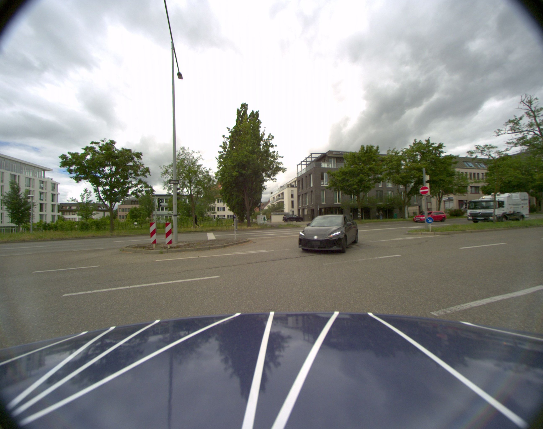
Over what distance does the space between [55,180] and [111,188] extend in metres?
76.5

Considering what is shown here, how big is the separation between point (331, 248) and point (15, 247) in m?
19.4

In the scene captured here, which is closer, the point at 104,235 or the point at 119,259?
the point at 119,259

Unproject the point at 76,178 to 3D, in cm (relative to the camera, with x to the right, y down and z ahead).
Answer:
(-1617, -311, 1573)

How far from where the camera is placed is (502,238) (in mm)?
10305

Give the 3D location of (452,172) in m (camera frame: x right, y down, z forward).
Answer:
(24.39, -5.98, 25.91)

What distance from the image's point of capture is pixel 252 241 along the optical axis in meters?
12.5

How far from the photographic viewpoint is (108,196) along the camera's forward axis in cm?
1729

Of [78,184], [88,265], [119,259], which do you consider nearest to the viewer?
[88,265]

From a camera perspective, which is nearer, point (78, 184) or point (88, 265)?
point (88, 265)

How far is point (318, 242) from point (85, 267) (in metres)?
8.50

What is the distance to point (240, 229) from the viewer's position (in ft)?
66.1

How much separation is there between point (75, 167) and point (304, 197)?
34.8 metres

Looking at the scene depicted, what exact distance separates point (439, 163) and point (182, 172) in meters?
32.6

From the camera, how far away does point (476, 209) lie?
2043cm

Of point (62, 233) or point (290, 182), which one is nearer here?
point (62, 233)

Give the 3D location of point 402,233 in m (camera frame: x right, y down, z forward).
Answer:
(9.62, 1.26, 14.13)

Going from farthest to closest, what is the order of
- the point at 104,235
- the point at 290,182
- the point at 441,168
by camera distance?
the point at 290,182, the point at 441,168, the point at 104,235

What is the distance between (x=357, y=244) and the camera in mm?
9288

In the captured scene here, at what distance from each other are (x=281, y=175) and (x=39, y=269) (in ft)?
66.4

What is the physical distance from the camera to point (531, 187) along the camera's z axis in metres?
38.7

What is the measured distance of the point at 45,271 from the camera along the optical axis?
6.28 meters

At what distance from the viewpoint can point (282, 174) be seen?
72.3 feet
